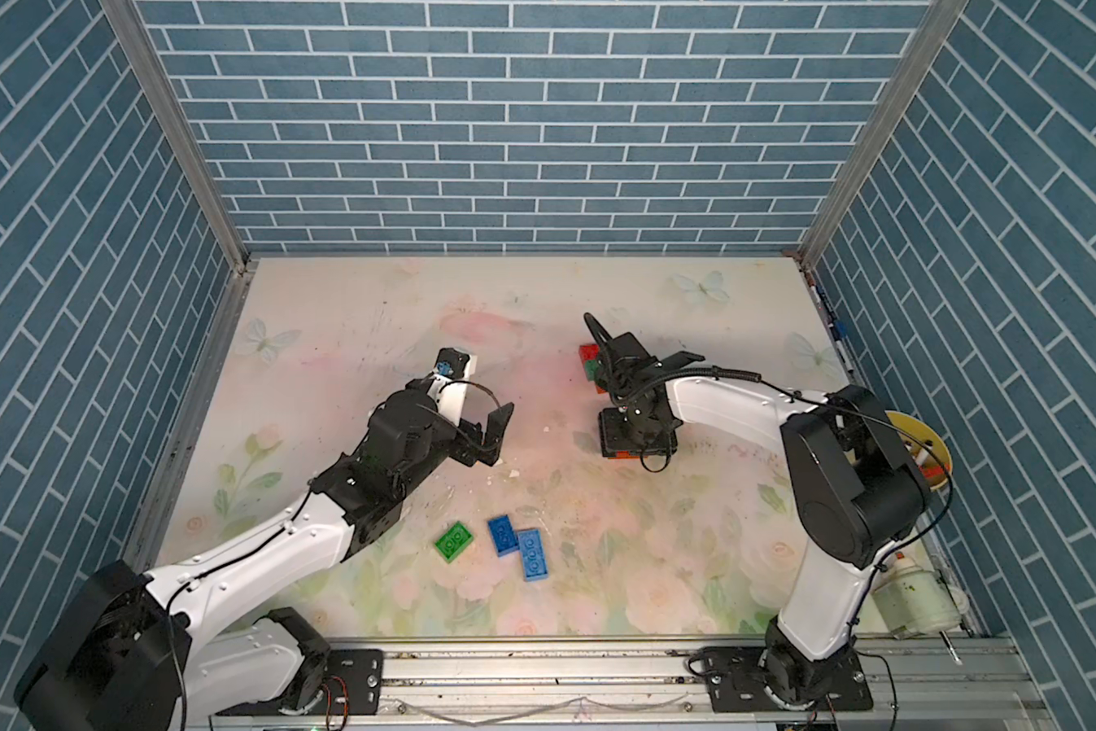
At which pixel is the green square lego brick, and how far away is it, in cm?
(451, 544), 85.2 cm
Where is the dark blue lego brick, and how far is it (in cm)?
(501, 529), 86.8 cm
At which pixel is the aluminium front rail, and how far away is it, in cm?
(330, 683), 74.3 cm
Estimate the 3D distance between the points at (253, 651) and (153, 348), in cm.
57.5
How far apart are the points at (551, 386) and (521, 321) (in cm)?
15.1
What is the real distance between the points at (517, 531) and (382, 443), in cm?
35.1
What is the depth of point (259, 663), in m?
0.579
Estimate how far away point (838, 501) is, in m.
0.494
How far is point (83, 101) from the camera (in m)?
0.803
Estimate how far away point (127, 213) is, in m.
0.905
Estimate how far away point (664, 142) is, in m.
1.066
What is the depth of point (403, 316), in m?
1.142
